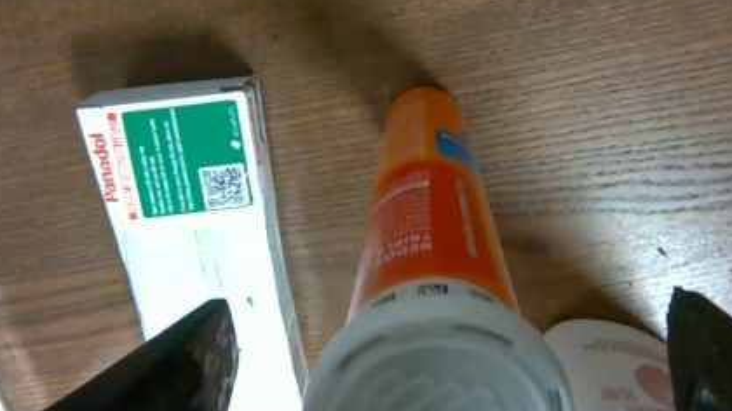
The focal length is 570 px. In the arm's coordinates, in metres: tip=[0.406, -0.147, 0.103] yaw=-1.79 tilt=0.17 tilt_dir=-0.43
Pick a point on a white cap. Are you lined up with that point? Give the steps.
White cap: pixel (440, 370)
Where the gripper would land: (419, 142)
Offset right in the picture ~ 0.000 m
Offset up in the picture ~ 0.012 m (measured in the arm's xy plane; from this camera angle, the point appears below the landing spot)
Picture right, in the arm's axes = (cos(yaw), sin(yaw)) = (cos(-1.79), sin(-1.79)) = (-0.217, -0.976)
Picture up, in the arm's axes = (-sin(yaw), cos(yaw)) = (0.976, -0.217)
Move = offset right * picture right + offset up * picture up = 0.000 * (-0.217, -0.976) + 0.012 * (0.976, -0.217) = (0.012, -0.003) m
Goal = tip + move = (0.406, -0.147) + (0.012, -0.003) = (0.418, -0.150) m
Length of the move = sqrt(0.012**2 + (-0.003)**2) = 0.012 m
Lined up (within 0.02 m)? 0.012 < 0.02, so yes
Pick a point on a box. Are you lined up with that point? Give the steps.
Box: pixel (176, 136)
Where the gripper would land: (419, 142)
Offset right in the picture ~ -0.073 m
Offset up in the picture ~ 0.010 m
Picture right, in the arm's axes = (cos(yaw), sin(yaw)) = (cos(-1.79), sin(-1.79)) = (-0.217, -0.976)
Picture up, in the arm's axes = (-sin(yaw), cos(yaw)) = (0.976, -0.217)
Move = offset right * picture right + offset up * picture up = -0.073 * (-0.217, -0.976) + 0.010 * (0.976, -0.217) = (0.026, 0.069) m
Goal = tip + move = (0.406, -0.147) + (0.026, 0.069) = (0.432, -0.078) m
Length of the move = sqrt(0.026**2 + 0.069**2) = 0.074 m
Lined up (within 0.02 m)? 0.074 >= 0.02, so no
